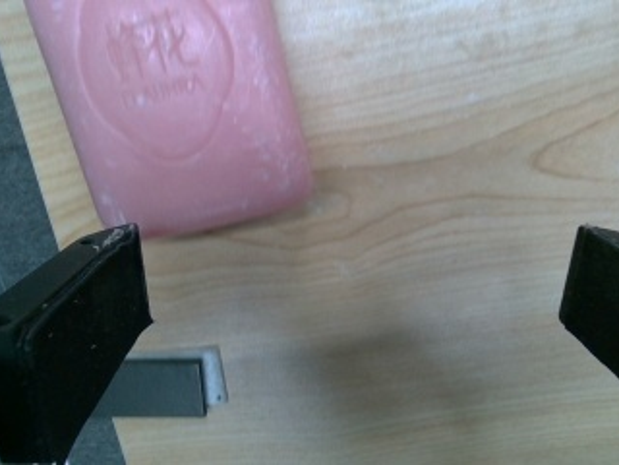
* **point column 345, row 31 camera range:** 4.5 in
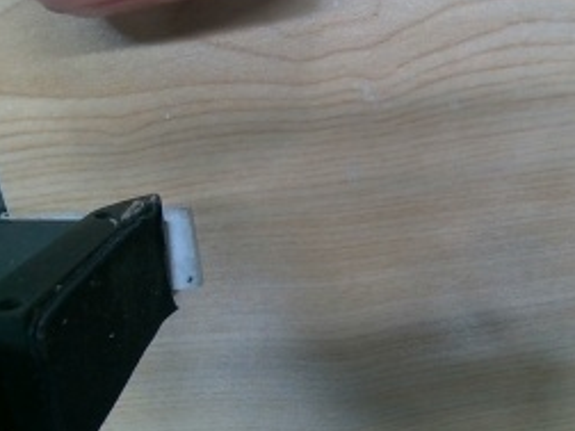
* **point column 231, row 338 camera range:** 5.1 in
